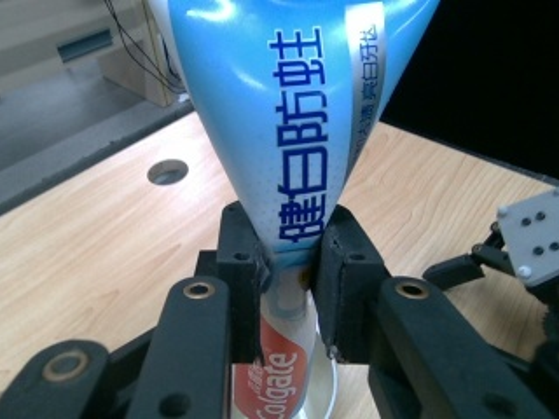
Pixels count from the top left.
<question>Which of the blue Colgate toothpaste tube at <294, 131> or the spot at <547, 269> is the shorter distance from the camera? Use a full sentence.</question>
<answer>Of the blue Colgate toothpaste tube at <294, 131> and the spot at <547, 269>, the lower depth value goes to the blue Colgate toothpaste tube at <294, 131>.</answer>
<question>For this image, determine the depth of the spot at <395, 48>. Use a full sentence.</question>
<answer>Measured from the camera, the spot at <395, 48> is 7.1 cm away.</answer>
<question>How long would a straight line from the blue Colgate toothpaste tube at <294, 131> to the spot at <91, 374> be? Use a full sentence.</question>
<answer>The 3D distance between the blue Colgate toothpaste tube at <294, 131> and the spot at <91, 374> comes to 5.3 cm.</answer>
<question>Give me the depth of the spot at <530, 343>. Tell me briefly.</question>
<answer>The depth at the spot at <530, 343> is 29.7 cm.</answer>
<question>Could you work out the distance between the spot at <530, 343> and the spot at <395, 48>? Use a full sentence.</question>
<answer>A straight line from the spot at <530, 343> to the spot at <395, 48> would be 30.8 cm long.</answer>
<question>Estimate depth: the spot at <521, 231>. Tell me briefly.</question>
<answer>The depth at the spot at <521, 231> is 22.1 cm.</answer>
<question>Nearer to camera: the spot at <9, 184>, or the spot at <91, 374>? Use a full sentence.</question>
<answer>Of the spot at <9, 184> and the spot at <91, 374>, the shallower in depth is the spot at <91, 374>.</answer>
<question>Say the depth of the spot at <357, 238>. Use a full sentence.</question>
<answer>In camera coordinates, the spot at <357, 238> has a depth of 8.7 cm.</answer>
